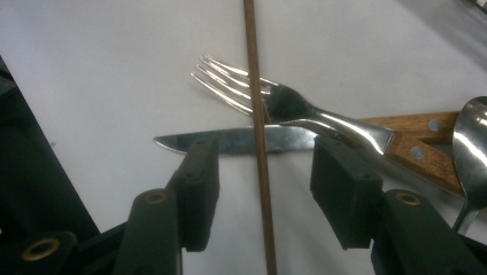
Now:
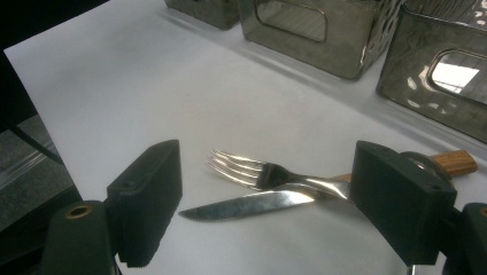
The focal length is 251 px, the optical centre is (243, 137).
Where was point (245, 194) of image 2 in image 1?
[243, 124]
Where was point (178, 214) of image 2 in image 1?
[153, 140]
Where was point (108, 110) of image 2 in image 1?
out of view
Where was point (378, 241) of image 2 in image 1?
hidden
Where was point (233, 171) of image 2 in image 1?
[230, 90]
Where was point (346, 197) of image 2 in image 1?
[381, 152]
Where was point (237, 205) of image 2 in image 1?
[230, 139]
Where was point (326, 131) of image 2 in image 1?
[369, 47]
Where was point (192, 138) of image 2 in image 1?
[175, 32]
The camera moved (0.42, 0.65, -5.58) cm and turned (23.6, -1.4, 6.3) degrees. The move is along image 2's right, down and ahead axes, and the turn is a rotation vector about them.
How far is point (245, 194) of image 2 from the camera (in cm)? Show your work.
Same point in image 1: (243, 124)
Lens distortion: small
Without the rotation = (243, 124) rotated by (-23.6, 1.4, -6.3) degrees = (254, 231)
Parallax in y = 231 - 194 = 37 px
Pixels from centre = 231 - 137 = 94 px
Depth = (focal length × move down - pixels from centre × move ahead) / parallax = (251 × 0.65 - 94 × (-5.58)) / 37 = (163.15 - (-524.52)) / 37 = 687.67 / 37 = 18.6 cm
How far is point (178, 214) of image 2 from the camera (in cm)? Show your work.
Same point in image 1: (153, 140)
Lens distortion: small
Without the rotation = (153, 140) rotated by (-23.6, 1.4, -6.3) degrees = (158, 261)
Parallax in y = 261 - 214 = 47 px
Pixels from centre = 261 - 137 = 124 px
Depth = (focal length × move down - pixels from centre × move ahead) / parallax = (251 × 0.65 - 124 × (-5.58)) / 47 = (163.15 - (-691.92)) / 47 = 855.07 / 47 = 18.2 cm
